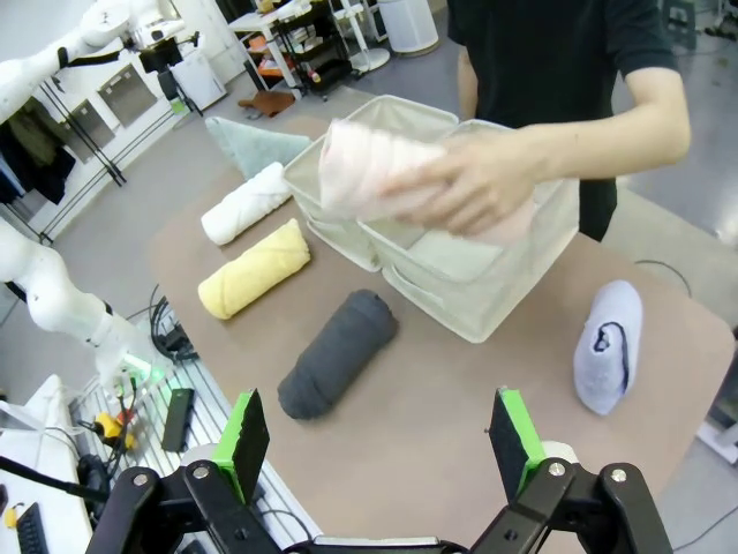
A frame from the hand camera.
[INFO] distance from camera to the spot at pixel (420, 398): 0.563 meters
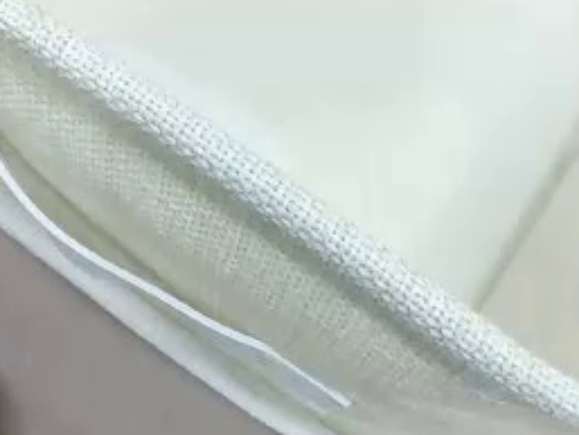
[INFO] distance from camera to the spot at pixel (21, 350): 0.240 meters
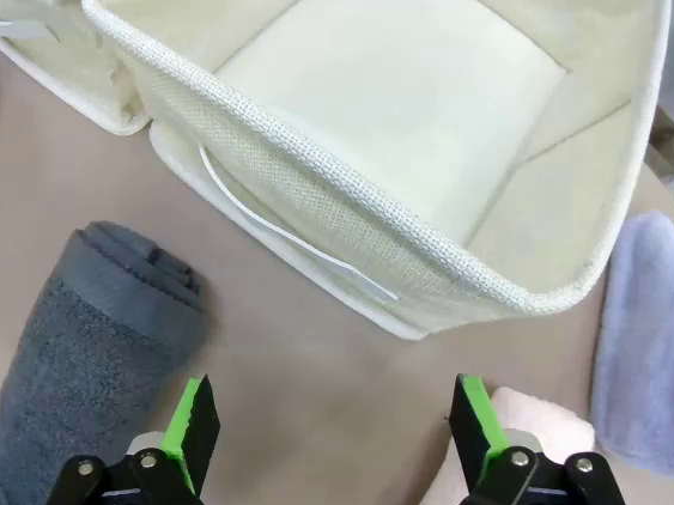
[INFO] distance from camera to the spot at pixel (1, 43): 0.235 meters
